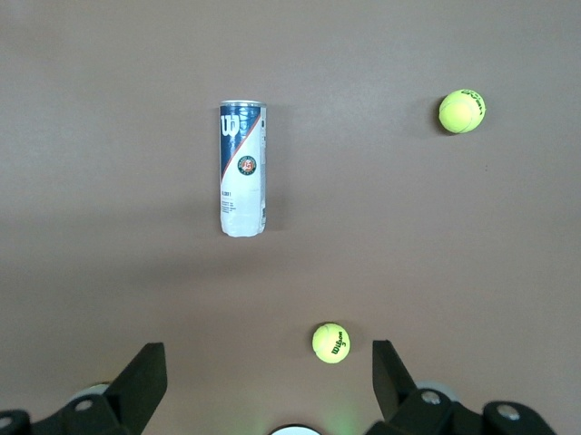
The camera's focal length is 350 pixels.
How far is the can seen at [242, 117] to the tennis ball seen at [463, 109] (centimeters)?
33.6 centimeters.
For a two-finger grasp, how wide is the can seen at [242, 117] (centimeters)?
6.9 centimeters.
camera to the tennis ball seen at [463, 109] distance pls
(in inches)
21.0 inches.
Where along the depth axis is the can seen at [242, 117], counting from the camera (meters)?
0.523 meters.
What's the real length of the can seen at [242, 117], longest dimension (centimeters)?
21.0 centimeters.
